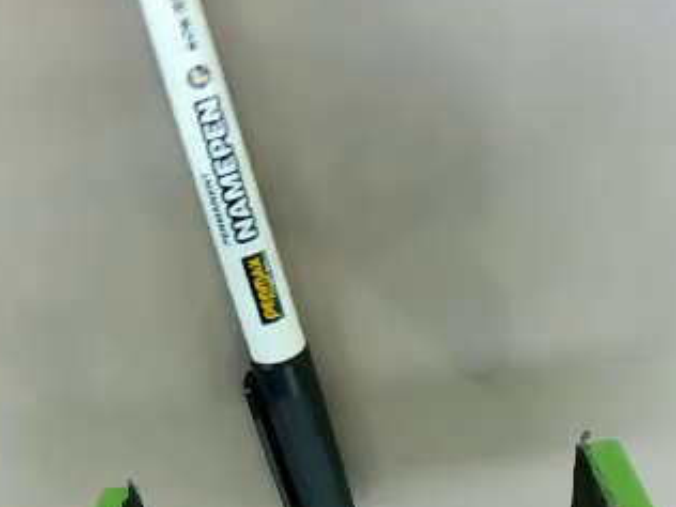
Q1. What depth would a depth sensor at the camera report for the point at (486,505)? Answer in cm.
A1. 18.2

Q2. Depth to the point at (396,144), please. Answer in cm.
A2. 14.8

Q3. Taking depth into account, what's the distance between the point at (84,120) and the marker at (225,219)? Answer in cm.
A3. 3.4

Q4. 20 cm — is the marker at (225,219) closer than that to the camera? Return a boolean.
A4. true

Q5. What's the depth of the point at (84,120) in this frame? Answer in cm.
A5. 14.5

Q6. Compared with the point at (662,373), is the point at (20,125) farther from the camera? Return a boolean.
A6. false

